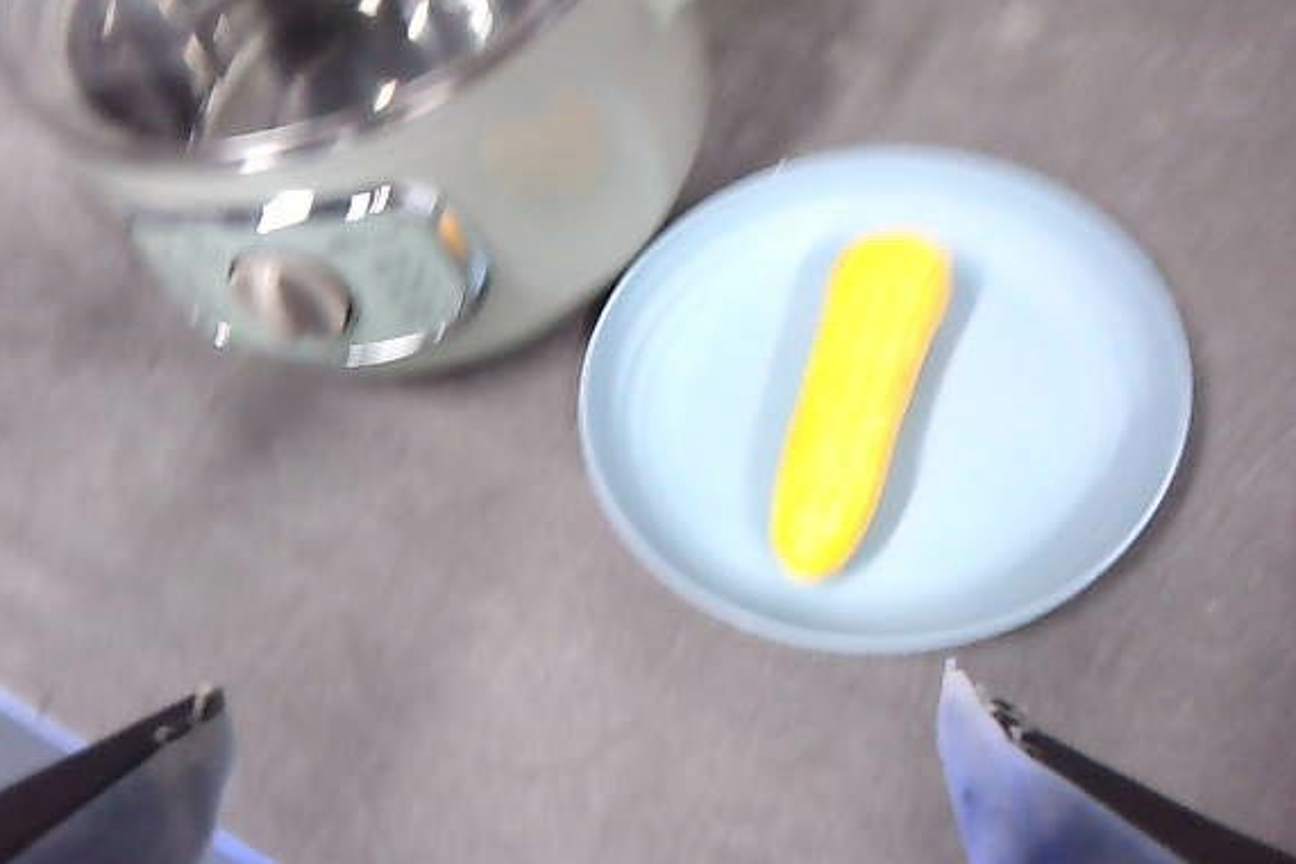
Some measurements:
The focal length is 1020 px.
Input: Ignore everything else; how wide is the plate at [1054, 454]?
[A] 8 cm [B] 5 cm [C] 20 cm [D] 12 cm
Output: C
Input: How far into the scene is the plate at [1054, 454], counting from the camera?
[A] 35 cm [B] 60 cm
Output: A
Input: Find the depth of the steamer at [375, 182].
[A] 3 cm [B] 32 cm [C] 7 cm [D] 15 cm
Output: B
